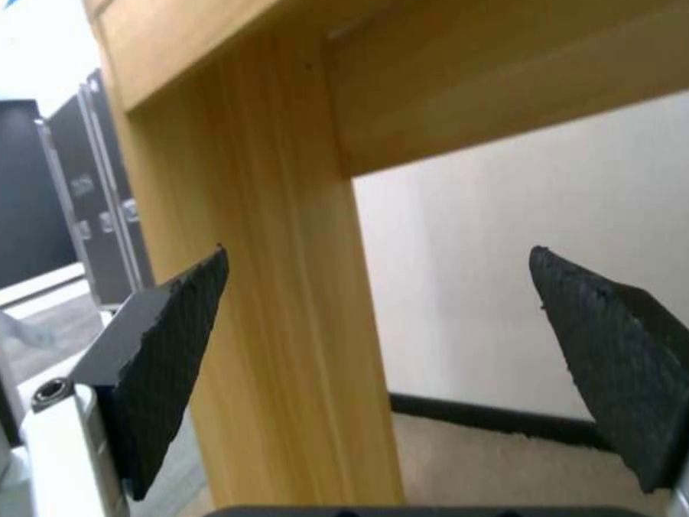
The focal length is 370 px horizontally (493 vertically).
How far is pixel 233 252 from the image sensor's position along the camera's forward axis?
0.459m

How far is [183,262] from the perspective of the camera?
0.407 m

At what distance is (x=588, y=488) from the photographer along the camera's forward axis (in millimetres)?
653

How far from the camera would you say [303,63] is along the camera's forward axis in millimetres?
564

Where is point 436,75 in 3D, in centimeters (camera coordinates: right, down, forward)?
(12.9, -19.4, 52.0)

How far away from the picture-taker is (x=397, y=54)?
1.777 feet

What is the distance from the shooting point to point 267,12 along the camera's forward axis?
0.307 meters

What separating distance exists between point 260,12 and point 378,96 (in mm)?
301

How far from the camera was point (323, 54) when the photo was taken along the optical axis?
597mm

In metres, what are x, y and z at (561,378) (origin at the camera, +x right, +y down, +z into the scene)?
(0.456, 0.189, 0.763)

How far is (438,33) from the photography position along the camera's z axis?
0.501m

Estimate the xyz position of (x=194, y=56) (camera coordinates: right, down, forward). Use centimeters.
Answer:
(-13.6, -13.7, 33.5)

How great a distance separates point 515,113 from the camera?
476mm
